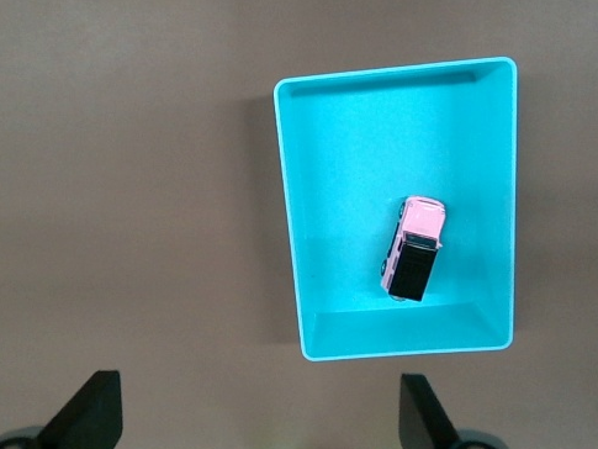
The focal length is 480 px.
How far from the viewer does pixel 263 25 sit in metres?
0.549

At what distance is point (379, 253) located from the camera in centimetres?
62.0

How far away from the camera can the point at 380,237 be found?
61.4 cm

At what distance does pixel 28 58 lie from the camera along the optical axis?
0.571 meters

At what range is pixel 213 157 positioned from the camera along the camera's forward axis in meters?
0.594

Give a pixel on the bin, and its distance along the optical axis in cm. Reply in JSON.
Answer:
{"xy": [291, 223], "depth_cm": 50.8}

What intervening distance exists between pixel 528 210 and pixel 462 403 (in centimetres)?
28.6

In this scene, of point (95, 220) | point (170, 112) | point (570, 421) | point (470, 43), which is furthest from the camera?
point (570, 421)

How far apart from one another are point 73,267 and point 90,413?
0.571m

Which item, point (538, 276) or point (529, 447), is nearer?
point (538, 276)

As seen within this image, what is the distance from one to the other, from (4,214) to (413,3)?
581mm

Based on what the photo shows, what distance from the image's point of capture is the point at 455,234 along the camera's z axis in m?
0.605

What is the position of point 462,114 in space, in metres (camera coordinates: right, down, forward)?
(0.194, -0.131, 0.561)

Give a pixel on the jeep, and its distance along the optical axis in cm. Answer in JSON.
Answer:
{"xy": [414, 249], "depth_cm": 56.1}

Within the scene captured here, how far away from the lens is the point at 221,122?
1.910 feet

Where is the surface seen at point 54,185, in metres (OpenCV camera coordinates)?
(-0.317, -0.051, 0.613)

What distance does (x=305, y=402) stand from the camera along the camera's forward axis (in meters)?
0.683

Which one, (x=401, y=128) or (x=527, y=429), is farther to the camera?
(x=527, y=429)

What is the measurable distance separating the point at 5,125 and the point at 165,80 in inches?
8.57
